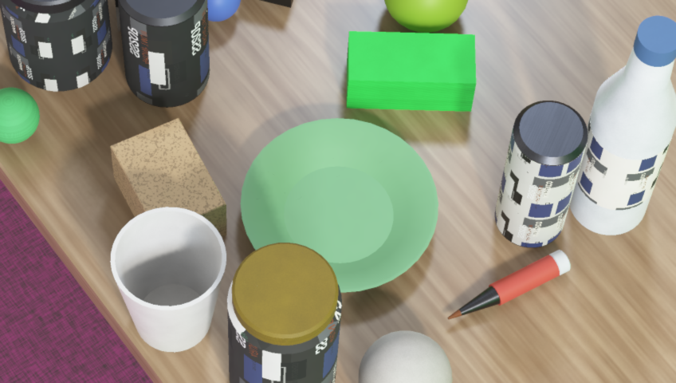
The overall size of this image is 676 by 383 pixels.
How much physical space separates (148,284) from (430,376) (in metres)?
0.225

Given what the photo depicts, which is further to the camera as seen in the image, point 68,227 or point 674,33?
point 68,227

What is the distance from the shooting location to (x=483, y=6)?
1.660 metres

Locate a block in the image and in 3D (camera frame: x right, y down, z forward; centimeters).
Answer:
(410,71), at (5.6, -9.2, 157.9)

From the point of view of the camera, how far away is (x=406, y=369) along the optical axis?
4.698 ft

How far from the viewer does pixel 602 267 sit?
155.0 cm

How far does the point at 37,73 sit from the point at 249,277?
0.307 meters

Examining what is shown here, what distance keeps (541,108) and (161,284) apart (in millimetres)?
309

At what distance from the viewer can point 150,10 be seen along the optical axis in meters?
1.500

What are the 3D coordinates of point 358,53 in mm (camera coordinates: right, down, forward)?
(16, -106, 1585)

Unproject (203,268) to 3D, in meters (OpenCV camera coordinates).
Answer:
(-0.097, 0.056, 1.491)

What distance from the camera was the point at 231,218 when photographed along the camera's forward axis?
5.114ft

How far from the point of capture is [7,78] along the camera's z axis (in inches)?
63.42

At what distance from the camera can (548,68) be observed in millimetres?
1634

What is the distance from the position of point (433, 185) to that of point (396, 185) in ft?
0.099

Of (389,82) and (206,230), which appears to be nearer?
(206,230)

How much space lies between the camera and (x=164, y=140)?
1532 mm

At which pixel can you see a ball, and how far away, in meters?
[17, 115], 1.550 meters
